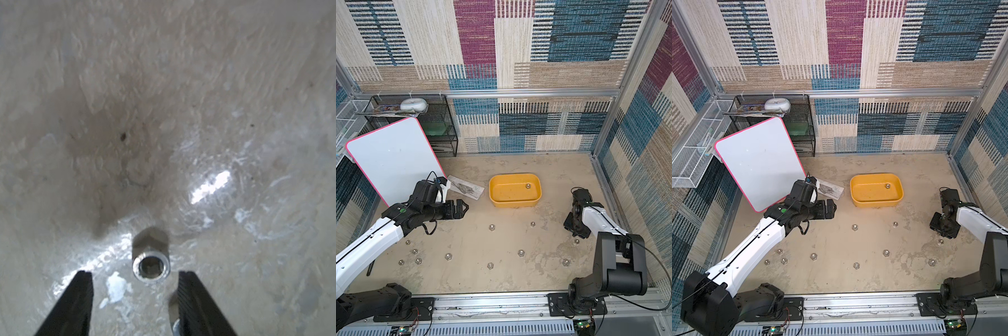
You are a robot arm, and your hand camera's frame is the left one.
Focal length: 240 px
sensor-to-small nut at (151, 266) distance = 11.4cm.
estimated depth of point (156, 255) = 11.4cm.
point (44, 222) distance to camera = 10.4cm.
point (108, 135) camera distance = 9.6cm.
